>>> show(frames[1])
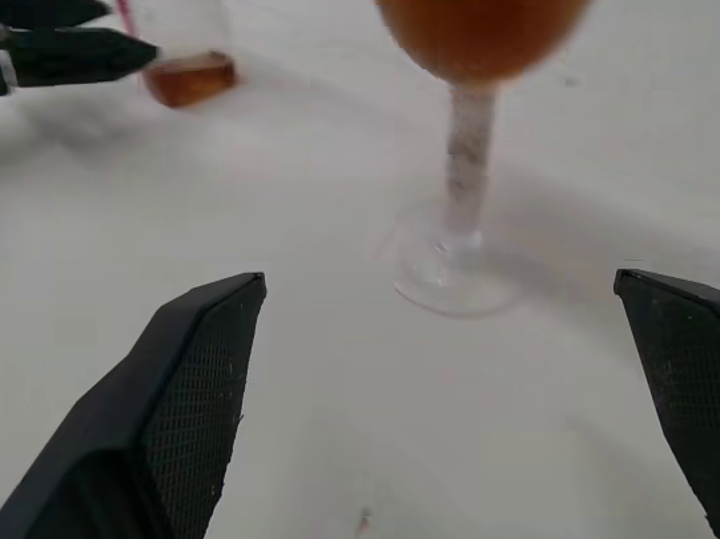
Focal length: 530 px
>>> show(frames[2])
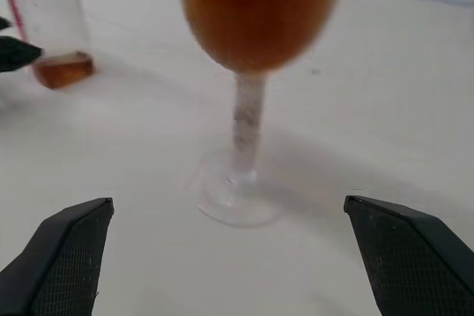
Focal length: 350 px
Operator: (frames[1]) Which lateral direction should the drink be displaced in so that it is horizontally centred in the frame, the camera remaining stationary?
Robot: right
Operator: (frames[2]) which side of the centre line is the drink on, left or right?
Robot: left
